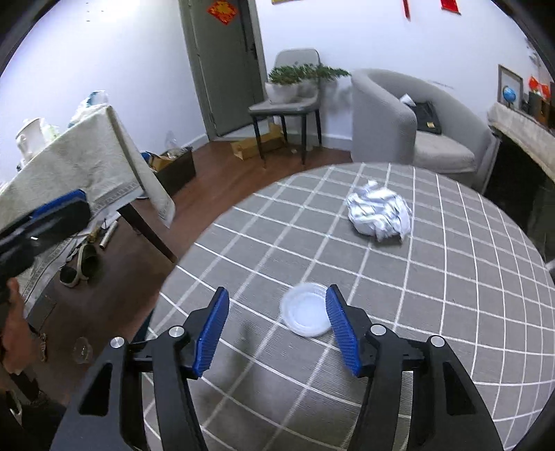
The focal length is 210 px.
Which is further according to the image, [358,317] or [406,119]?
[406,119]

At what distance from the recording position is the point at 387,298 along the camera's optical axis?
0.475 ft

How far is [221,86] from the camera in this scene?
1900 mm

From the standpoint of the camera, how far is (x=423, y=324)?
0.399 feet

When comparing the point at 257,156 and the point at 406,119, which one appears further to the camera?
the point at 257,156

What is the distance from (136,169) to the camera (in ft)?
1.594

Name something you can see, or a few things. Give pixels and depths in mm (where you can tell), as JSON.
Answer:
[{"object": "grey checked cloth", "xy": [451, 312], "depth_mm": 121}, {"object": "crumpled white paper ball", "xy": [380, 217], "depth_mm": 168}, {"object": "clear plastic lid", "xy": [305, 314]}, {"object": "beige cloth", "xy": [87, 163]}]

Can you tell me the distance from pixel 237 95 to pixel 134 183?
85.73 inches

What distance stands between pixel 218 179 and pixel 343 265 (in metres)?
1.396

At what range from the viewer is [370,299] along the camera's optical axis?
14.7 cm

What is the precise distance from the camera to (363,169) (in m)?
0.283

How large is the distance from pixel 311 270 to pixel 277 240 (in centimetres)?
4.8

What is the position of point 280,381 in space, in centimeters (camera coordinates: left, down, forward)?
(-0.2, 9.5, 11.4)

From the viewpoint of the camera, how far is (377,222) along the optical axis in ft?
0.549

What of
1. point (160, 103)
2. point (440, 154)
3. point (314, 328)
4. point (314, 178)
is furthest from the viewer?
point (160, 103)

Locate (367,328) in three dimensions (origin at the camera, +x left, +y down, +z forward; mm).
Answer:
(-38, 40, 77)

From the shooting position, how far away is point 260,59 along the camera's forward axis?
1.285m

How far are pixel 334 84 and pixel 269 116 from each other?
577 mm
